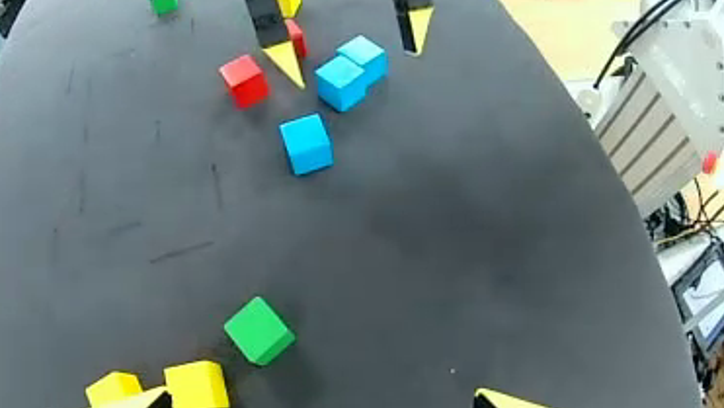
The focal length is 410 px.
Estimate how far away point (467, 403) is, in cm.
24.2
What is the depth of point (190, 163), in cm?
33.1
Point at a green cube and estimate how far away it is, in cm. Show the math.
Pixel: (258, 332)
Edges: (240, 311), (278, 355)
Size in pixels = √((278 − 240)² + (355 − 311)²) = 58 px
True size ≈ 3.6 cm
Depth = focal length × true size ÷ size in pixels = 410 × 3.6 ÷ 58 = 25.4 cm
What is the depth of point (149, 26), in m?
0.414
